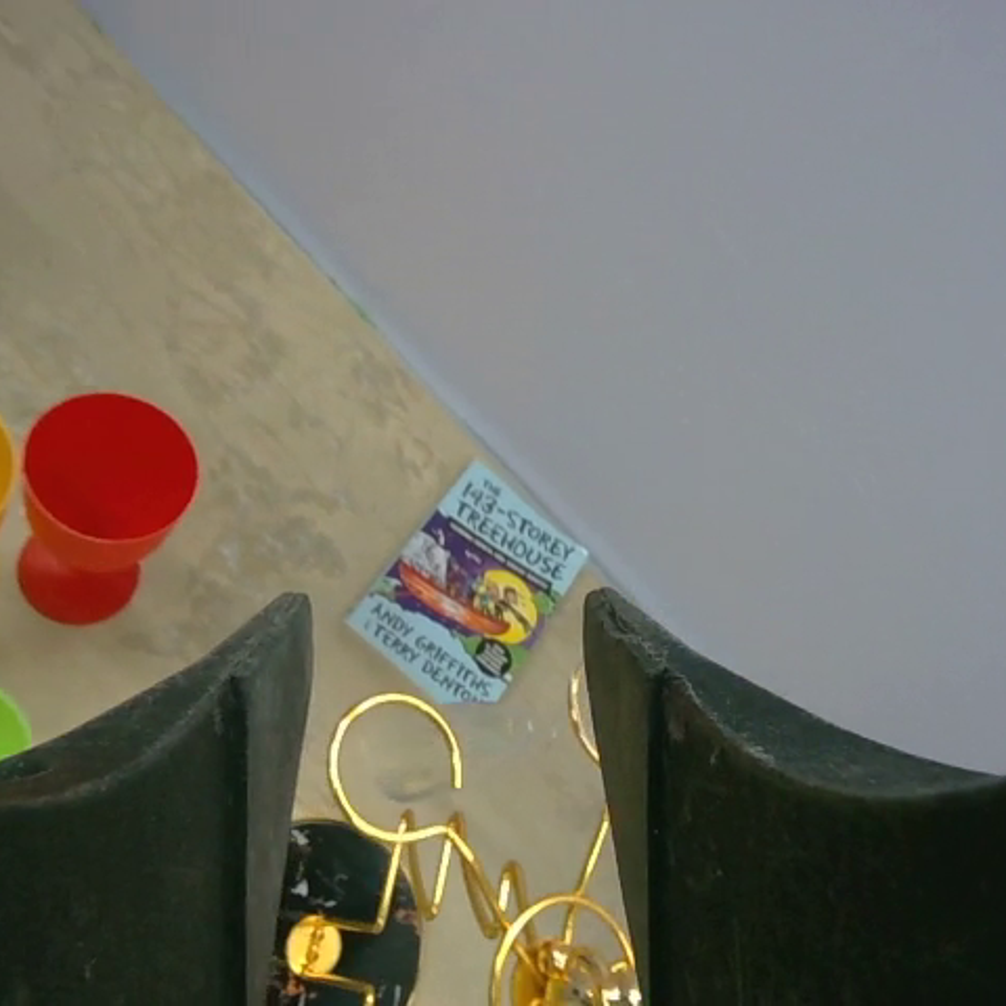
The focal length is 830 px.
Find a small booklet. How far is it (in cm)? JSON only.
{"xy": [472, 587], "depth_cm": 66.3}
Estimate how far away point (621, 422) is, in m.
0.663
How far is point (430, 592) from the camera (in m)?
0.645
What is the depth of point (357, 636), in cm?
62.0
